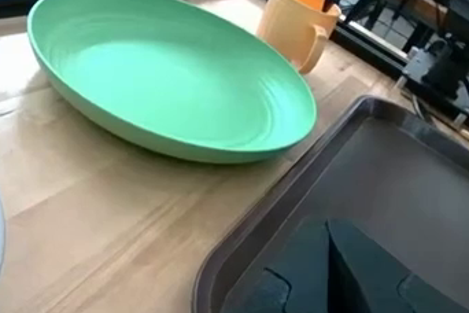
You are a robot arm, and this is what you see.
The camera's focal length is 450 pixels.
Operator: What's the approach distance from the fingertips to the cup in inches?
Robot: about 17.3in
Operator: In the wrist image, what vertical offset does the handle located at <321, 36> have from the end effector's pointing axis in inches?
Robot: 0.7in up
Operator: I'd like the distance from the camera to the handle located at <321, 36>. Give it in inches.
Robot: about 19.8in
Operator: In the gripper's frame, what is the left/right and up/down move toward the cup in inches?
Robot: 0.1in to the left, then 1.0in up
